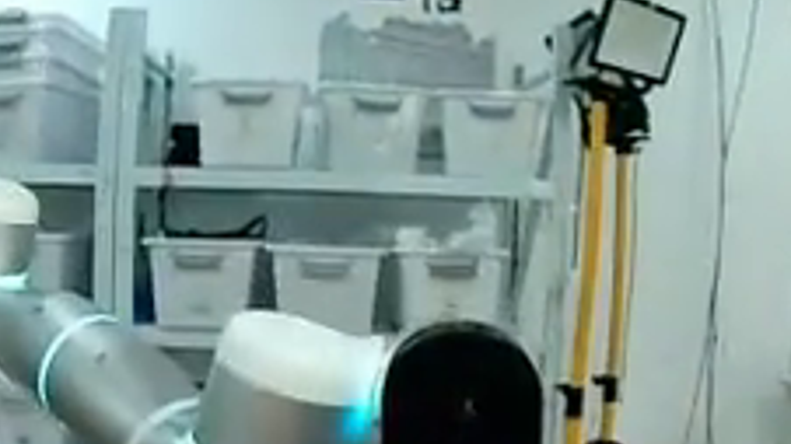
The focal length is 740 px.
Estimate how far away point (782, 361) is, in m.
2.65
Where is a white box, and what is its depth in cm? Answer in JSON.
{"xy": [327, 281], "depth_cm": 181.4}
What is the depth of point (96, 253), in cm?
183.0
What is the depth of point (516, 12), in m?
2.46
